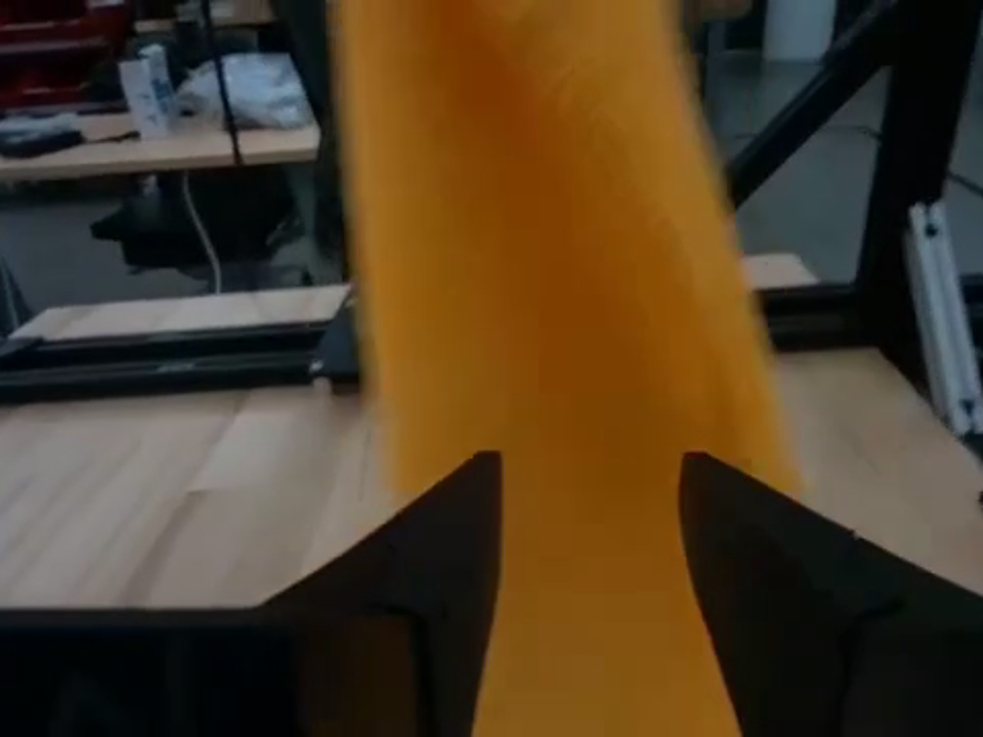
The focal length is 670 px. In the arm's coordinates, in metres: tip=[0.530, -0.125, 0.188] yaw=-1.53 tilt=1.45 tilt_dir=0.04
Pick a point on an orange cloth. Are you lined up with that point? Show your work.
Orange cloth: pixel (560, 330)
Where the gripper would land if lowered straight down: below the image
Gap right in the image ≈ -0.006 m
Gap up in the image ≈ 0.040 m
Image right, in the arm's axes = (cos(yaw), sin(yaw)) = (cos(-1.53), sin(-1.53)) = (0.041, -0.999)
Image up, in the arm's axes = (-sin(yaw), cos(yaw)) = (0.999, 0.041)
Move = gap right × image right + gap up × image up = -0.006 × (0.041, -0.999) + 0.040 × (0.999, 0.041) = (0.040, 0.008) m
Target = tip + move = (0.530, -0.125) + (0.040, 0.008) = (0.570, -0.117) m
Length of the move = √(0.040² + 0.008²) = 0.041 m
Lined up (within 0.02 m)? 0.041 ≥ 0.02, so no
